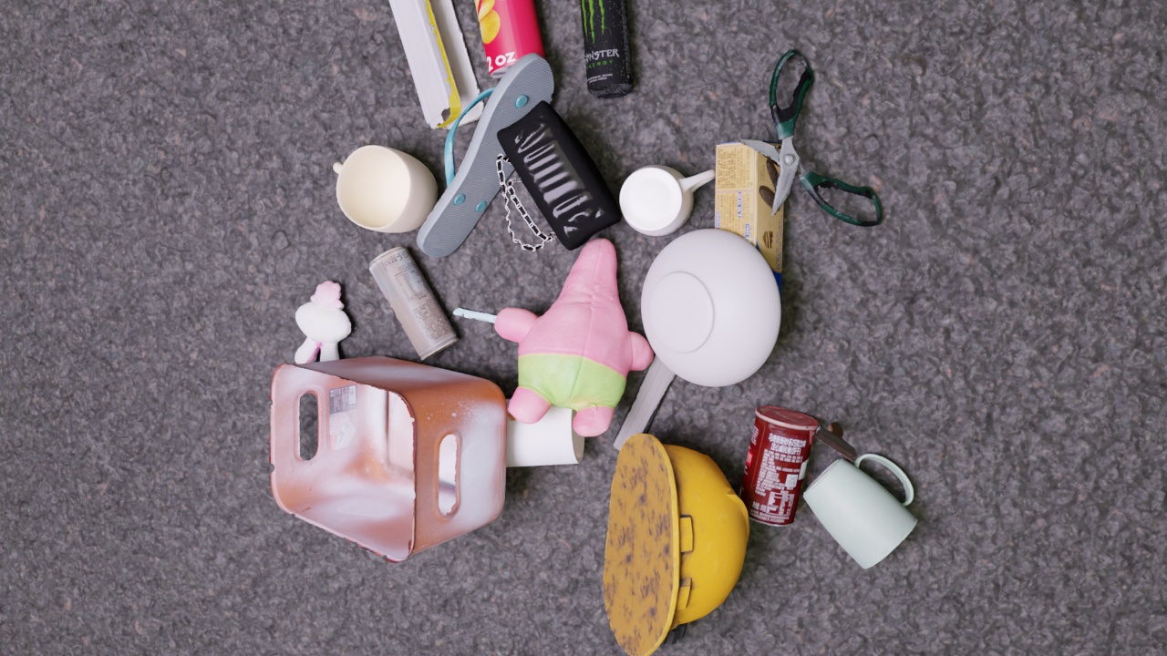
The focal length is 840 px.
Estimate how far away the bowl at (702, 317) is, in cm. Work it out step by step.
Opposite edges: (710, 228), (710, 387)
Actual span ≈ 17.4 cm
Apparent span = 387 - 228 = 159 px
Distance from the camera = focal length * actual span / apparent span = 840 * 17.4 / 159 = 91.9 cm
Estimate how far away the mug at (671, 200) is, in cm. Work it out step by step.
Opposite edges: (625, 179), (713, 179)
Actual span ≈ 9.9 cm
Apparent span = 713 - 625 = 88 px
Distance from the camera = focal length * actual span / apparent span = 840 * 9.9 / 88 = 94.5 cm
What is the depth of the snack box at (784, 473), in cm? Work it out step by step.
Opposite edges: (788, 409), (761, 523)
Actual span ≈ 13.5 cm
Apparent span = sqrt((788 - 761)^2 + (523 - 409)^2) = 117 px
Distance from the camera = focal length * actual span / apparent span = 840 * 13.5 / 117 = 96.9 cm
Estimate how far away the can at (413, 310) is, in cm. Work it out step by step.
Opposite edges: (384, 251), (442, 350)
Actual span ≈ 14.1 cm
Apparent span = sqrt((442 - 384)^2 + (350 - 251)^2) = 115 px
Distance from the camera = focal length * actual span / apparent span = 840 * 14.1 / 115 = 103.0 cm
